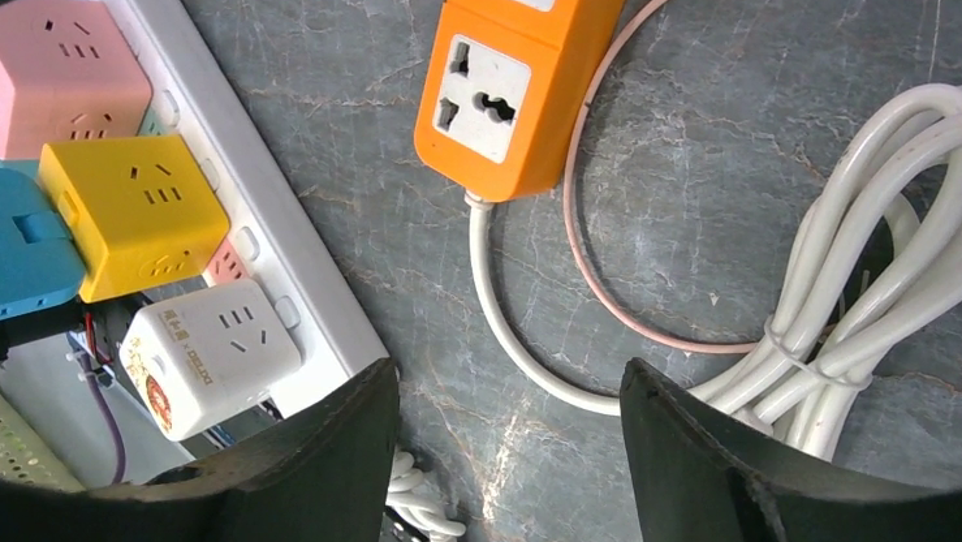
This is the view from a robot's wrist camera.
1. If the white adapter near column 208, row 349 were reflected across the gripper in the camera view, which side of the gripper would it end up on, left or right?
right
2. From the camera's view, which of left or right makes the statement 'the plug near column 523, row 39 lies to the ___ of the white adapter near column 208, row 349' true?
right
3. In a frame centered on the yellow cube adapter near column 129, row 192 with image x pointing right, is the x coordinate of the plug near column 523, row 39 negative or positive?
positive
4. Of the plug near column 523, row 39 and the white adapter near column 208, row 349, is the white adapter near column 208, row 349 the one that isn't nearer the camera?
yes
5. If you set aside whichever of the white adapter near column 208, row 349 and the plug near column 523, row 39 is farther from the camera, is the white adapter near column 208, row 349 what remains?
no
